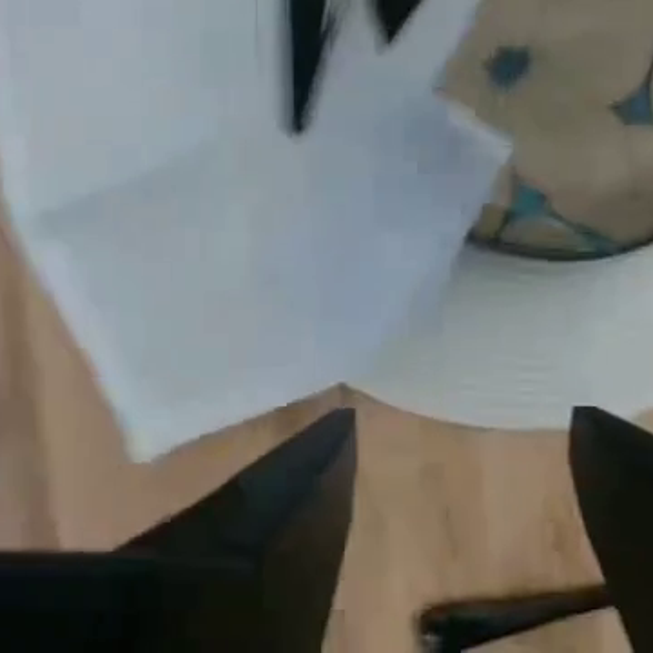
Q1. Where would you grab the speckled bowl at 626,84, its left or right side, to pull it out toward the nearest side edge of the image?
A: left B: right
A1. B

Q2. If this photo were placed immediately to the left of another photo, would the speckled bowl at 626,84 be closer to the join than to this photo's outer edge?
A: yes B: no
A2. A

